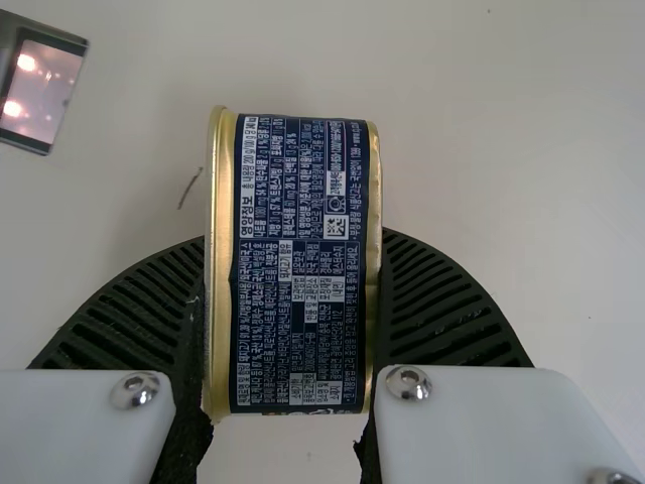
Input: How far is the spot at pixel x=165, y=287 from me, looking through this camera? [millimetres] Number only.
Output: 101
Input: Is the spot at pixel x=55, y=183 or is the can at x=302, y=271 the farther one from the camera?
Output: spot at pixel x=55, y=183
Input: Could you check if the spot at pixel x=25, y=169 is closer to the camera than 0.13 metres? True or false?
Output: False.
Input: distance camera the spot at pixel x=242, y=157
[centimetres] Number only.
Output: 10.6
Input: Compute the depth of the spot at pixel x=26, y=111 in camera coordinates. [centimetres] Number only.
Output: 20.1
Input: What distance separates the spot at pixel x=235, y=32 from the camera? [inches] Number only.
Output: 8.3
